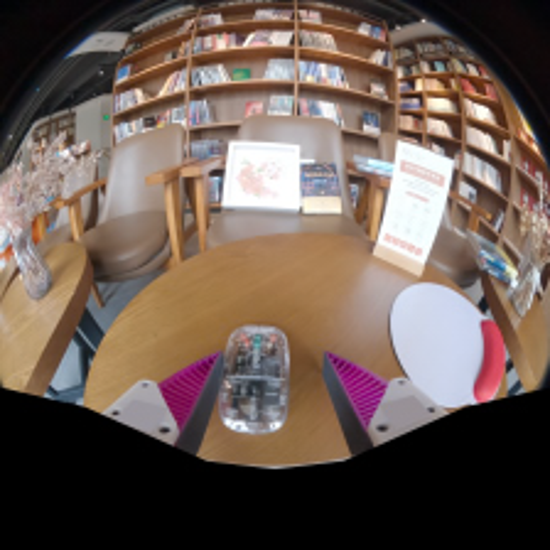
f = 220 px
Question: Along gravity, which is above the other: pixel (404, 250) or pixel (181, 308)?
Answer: Pixel (404, 250).

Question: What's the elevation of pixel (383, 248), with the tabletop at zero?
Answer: ~0.7 inches.

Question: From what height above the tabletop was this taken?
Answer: ~7.8 inches.

